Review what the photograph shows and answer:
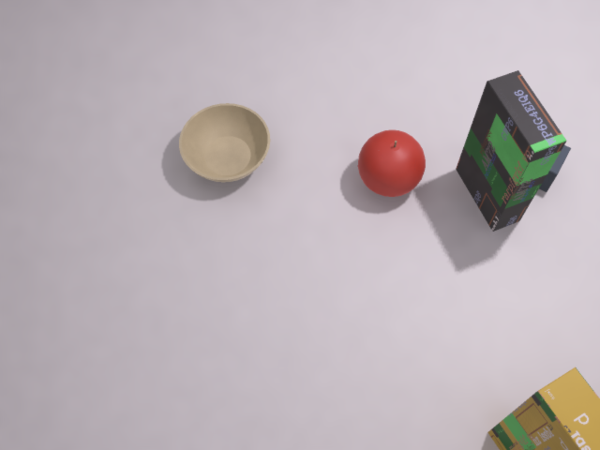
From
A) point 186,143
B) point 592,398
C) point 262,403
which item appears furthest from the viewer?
point 186,143

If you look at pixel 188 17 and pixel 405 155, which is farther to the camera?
pixel 188 17

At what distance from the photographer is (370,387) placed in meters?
0.752

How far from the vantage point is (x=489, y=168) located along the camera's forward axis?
30.74 inches

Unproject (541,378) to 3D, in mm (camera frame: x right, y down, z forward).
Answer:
(258, 164, 755)

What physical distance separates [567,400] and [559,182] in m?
0.367

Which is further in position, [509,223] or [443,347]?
[509,223]

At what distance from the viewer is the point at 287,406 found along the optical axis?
0.745 meters

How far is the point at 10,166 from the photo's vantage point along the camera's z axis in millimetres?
882

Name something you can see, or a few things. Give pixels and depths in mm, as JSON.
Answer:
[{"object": "bowl", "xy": [224, 142], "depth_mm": 890}]

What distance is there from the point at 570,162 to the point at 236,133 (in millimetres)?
417

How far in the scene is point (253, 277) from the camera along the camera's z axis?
811 mm

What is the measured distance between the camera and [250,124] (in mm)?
880

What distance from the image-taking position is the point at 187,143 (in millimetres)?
863

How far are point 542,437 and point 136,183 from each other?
1.770 feet

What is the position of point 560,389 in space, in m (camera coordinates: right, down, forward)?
(0.210, 0.133, 0.571)

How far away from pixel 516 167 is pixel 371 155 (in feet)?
0.538

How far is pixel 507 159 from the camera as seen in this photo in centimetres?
73.4
